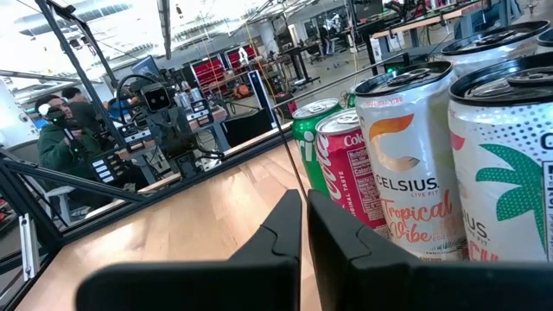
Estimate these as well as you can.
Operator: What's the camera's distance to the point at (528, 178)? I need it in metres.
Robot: 0.1 m.
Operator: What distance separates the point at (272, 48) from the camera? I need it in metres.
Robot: That's 4.5 m.
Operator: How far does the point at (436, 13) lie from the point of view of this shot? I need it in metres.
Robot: I'd estimate 3.1 m.
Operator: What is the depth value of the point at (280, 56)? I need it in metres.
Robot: Its depth is about 4.5 m.
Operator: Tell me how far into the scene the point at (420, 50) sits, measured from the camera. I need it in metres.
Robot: It's about 3.5 m away.
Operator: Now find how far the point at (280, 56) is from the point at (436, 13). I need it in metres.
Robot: My estimate is 2.2 m.
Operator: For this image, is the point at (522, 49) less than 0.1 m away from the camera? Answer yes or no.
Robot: no
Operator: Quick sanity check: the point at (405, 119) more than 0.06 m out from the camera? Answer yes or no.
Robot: yes
